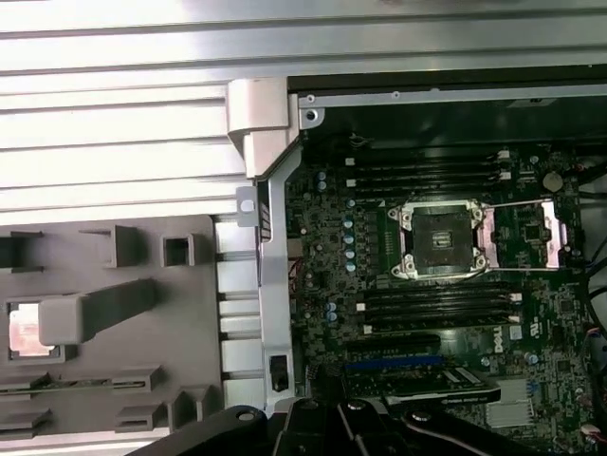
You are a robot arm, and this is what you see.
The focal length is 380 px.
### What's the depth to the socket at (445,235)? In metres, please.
0.364

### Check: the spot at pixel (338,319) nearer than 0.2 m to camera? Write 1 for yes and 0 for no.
0

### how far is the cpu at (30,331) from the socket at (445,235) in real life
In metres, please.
0.406

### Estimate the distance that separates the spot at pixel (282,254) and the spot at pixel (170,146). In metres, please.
0.221

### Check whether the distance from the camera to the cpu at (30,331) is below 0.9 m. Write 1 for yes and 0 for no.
1

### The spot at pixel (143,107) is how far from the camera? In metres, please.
0.382

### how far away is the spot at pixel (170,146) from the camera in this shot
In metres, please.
0.381

